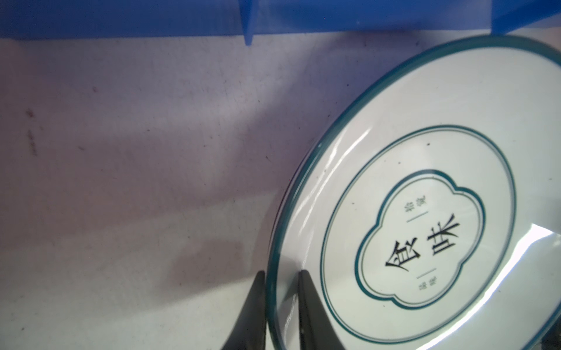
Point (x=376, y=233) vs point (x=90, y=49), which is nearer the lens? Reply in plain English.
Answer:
Of point (x=90, y=49) and point (x=376, y=233), the one nearer the lens is point (x=90, y=49).
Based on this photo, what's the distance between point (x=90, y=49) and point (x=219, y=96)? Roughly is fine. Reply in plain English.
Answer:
The direct distance between point (x=90, y=49) and point (x=219, y=96) works out to 2 inches.
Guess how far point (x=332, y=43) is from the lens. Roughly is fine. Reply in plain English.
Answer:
As far as I can tell, point (x=332, y=43) is 4 inches from the camera.
